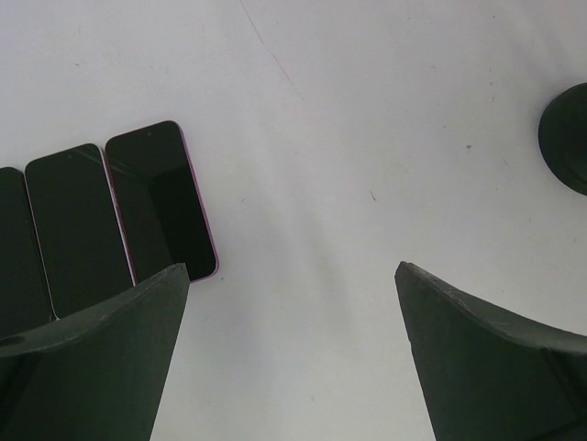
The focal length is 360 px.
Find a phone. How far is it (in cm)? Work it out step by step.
Position in the image: (153, 183)
Edge pixels: (121, 216), (198, 196)
Apparent span = sqrt((198 - 121)^2 + (216 - 196)^2) = 80 px
Physical span: about 7.1 cm
Depth = focal length * physical span / apparent span = 360 * 7.1 / 80 = 31.9 cm
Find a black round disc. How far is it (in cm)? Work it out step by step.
Position in the image: (563, 121)
Edge pixels: (562, 93), (562, 181)
Apparent span = 181 - 93 = 88 px
Physical span: about 8.7 cm
Depth = focal length * physical span / apparent span = 360 * 8.7 / 88 = 35.6 cm
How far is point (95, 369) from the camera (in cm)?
8.2
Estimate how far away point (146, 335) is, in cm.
10.8
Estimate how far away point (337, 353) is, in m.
0.303
